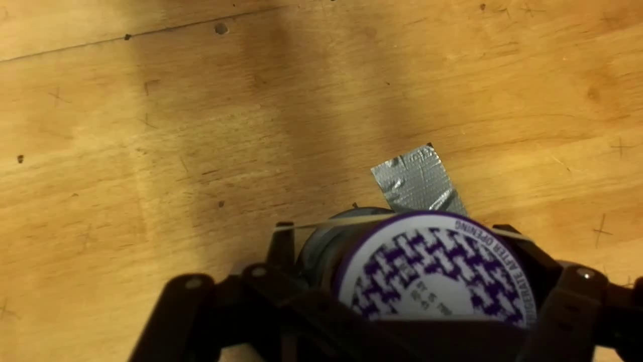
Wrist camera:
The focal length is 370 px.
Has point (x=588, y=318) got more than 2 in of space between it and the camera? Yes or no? yes
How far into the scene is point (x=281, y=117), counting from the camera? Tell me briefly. Maybe 10.3 in.
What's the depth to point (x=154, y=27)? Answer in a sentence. I'd estimate 10.6 in.
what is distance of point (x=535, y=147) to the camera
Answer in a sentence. It's 10.3 in away.
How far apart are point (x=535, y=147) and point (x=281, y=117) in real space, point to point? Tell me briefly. Straight line: 7.2 in.
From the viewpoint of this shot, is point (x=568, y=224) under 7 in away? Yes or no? no
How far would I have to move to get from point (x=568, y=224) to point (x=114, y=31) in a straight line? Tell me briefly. Looks like 13.7 in.
